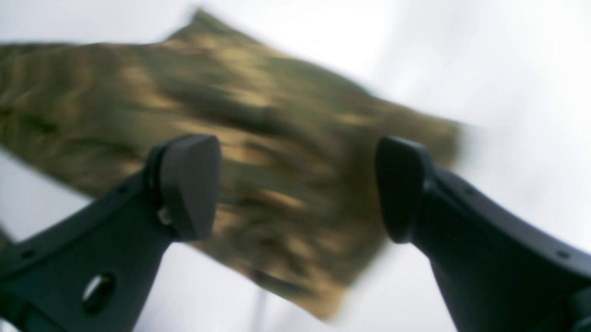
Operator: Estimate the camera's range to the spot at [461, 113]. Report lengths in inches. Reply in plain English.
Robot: The spot at [461, 113] lies at roughly 7 in from the camera.
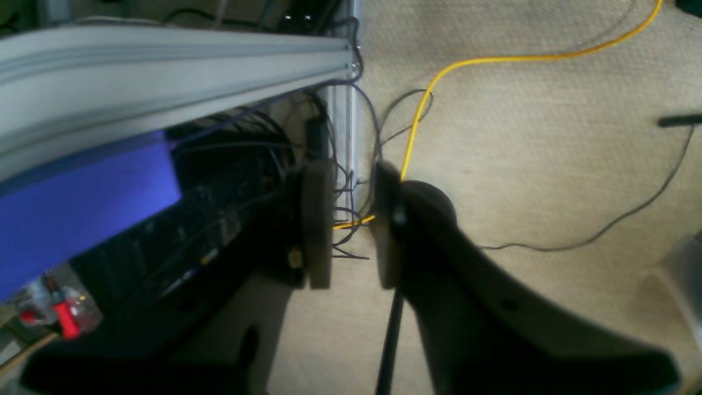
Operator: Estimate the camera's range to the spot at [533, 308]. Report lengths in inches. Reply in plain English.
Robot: The spot at [533, 308] lies at roughly 2 in from the camera.
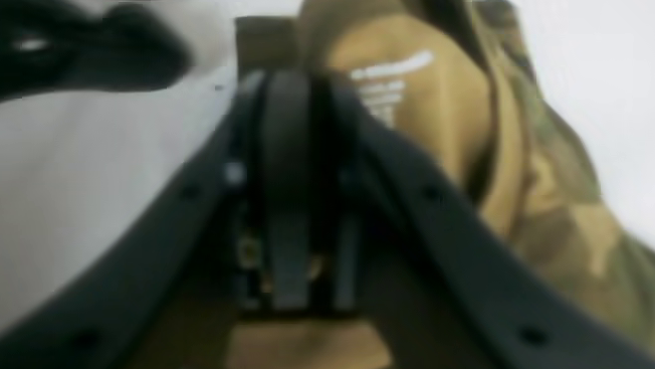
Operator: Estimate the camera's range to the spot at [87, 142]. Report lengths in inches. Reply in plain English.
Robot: The spot at [87, 142] lies at roughly 11 in from the camera.
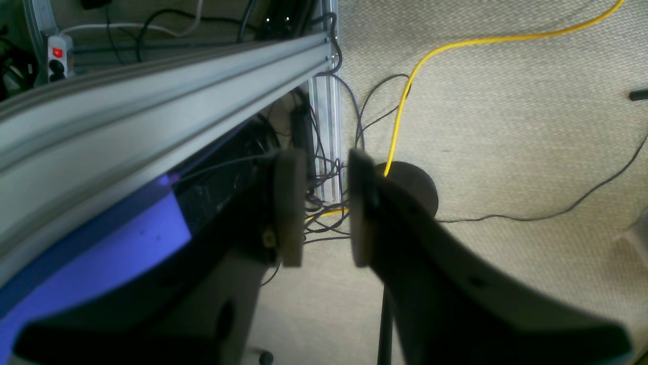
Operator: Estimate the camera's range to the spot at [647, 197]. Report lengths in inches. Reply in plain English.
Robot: The spot at [647, 197] lies at roughly 23 in from the camera.
